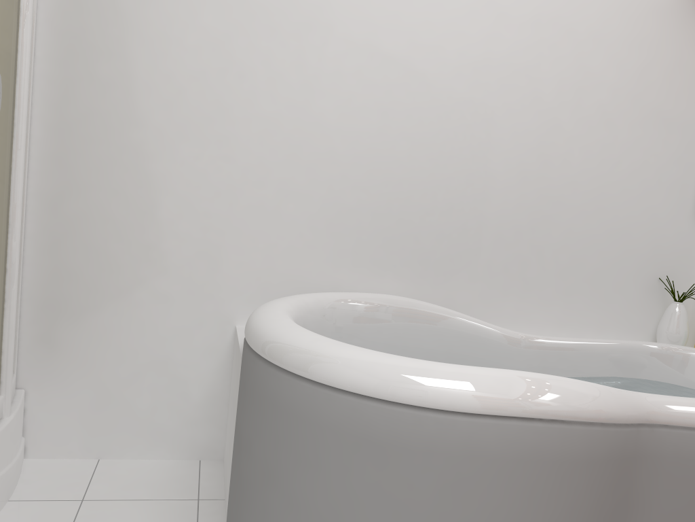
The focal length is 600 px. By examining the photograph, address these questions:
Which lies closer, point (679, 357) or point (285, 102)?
point (285, 102)

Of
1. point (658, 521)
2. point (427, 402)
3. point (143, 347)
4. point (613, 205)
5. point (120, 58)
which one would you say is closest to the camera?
point (427, 402)

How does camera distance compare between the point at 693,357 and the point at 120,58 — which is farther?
the point at 693,357

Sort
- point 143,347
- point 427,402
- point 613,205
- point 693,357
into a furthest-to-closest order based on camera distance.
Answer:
point 613,205, point 693,357, point 143,347, point 427,402

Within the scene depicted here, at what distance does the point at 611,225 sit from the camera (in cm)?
235

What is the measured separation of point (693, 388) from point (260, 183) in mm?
1693

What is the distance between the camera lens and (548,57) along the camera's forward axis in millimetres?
2207

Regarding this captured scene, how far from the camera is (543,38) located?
2.19m

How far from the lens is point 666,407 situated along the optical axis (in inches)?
57.1

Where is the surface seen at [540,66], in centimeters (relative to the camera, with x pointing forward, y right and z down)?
(221, 71, -71)

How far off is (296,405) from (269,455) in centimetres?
16

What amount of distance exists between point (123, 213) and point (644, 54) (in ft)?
6.53

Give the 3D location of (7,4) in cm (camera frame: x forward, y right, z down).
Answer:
(152, -86, -65)

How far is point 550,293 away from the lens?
2.33 m

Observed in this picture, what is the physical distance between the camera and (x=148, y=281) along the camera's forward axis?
1998 millimetres

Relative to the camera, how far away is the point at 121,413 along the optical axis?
2.03 m

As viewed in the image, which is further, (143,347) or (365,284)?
(365,284)

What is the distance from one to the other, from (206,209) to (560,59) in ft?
4.57

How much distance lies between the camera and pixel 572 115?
2257 mm

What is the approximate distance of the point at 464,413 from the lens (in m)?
1.18

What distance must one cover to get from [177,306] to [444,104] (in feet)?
3.83

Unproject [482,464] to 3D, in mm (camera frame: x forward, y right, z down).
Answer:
(1179, 265, 398)

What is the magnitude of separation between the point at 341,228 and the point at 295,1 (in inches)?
30.2
